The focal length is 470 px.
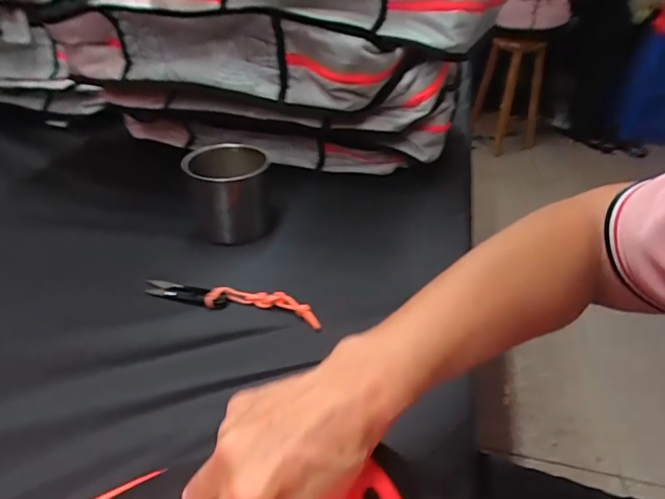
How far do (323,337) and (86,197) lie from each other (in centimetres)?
45.2

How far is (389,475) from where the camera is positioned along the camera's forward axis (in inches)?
11.72

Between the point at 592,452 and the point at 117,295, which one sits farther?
the point at 592,452

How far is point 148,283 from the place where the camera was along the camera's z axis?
51.4 centimetres

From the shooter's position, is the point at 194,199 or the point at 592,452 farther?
the point at 592,452

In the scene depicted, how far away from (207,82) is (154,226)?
0.204 metres

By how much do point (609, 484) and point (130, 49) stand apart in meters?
1.366

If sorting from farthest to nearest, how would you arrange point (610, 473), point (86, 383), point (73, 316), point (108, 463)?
1. point (610, 473)
2. point (73, 316)
3. point (86, 383)
4. point (108, 463)

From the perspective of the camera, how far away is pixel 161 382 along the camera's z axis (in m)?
0.408

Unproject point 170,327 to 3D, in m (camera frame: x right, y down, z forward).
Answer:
(-0.162, 0.078, 0.468)

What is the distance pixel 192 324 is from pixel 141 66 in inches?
15.87

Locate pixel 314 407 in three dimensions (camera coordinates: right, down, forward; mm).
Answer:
(-10, 85, 254)

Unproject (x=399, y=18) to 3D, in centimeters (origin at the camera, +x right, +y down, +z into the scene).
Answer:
(8.9, -30.7, 62.5)

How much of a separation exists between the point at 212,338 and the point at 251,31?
367 mm

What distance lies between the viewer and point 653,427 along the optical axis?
1.179 metres

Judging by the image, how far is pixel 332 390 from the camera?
0.261 metres

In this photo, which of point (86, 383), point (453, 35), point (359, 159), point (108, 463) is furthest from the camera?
point (359, 159)

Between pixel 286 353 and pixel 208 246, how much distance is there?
0.206 m

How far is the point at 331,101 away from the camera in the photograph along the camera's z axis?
0.581m

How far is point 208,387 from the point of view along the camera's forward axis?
40.4cm

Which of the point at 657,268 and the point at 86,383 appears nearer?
the point at 657,268

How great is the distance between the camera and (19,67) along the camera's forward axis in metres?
0.900

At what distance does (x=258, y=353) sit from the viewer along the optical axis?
436 mm
